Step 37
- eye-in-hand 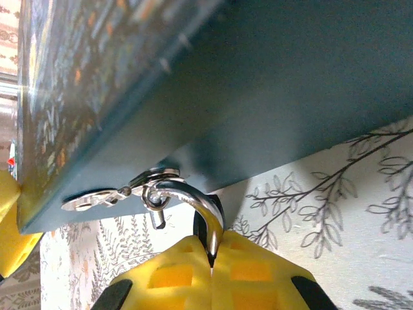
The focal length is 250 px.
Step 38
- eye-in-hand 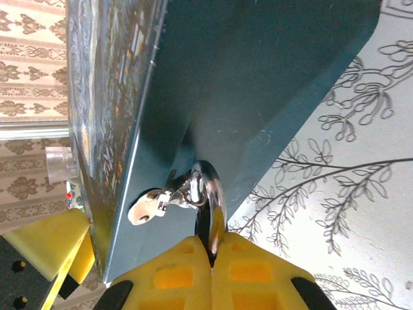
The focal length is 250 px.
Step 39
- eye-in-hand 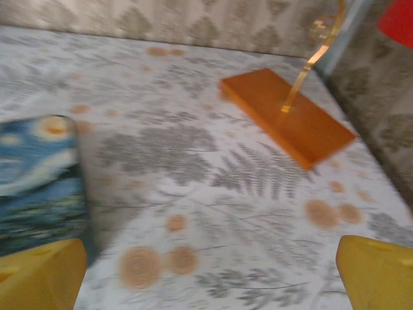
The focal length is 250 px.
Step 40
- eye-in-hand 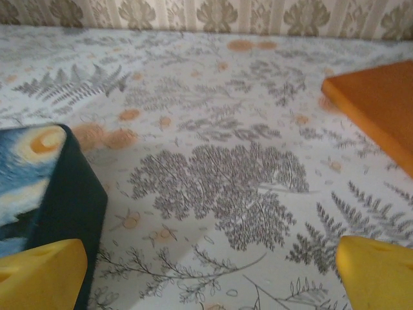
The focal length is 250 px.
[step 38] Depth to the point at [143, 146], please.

0.072 m

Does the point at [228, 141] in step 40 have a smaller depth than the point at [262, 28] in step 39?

Yes

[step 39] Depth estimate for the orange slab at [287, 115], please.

0.399 m

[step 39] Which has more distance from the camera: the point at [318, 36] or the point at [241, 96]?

The point at [241, 96]

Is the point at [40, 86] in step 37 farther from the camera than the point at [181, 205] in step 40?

No

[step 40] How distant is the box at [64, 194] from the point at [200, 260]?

0.098 m

